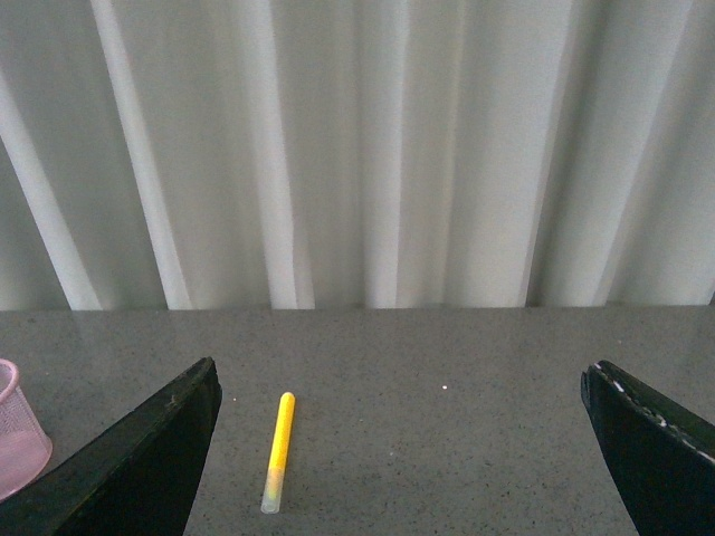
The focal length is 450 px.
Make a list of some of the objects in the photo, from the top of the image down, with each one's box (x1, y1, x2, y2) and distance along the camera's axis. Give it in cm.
pink mesh cup: [0, 360, 53, 501], 40.7 cm
yellow marker: [261, 392, 295, 514], 37.9 cm

